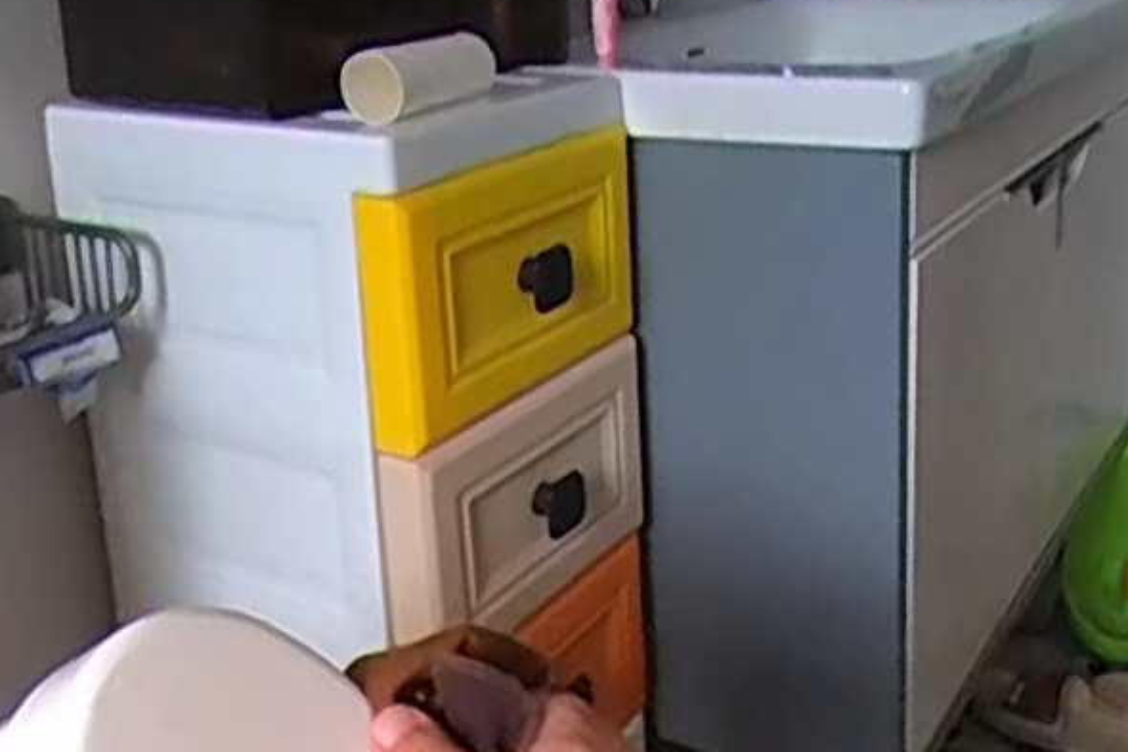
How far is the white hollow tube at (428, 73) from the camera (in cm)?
76.0
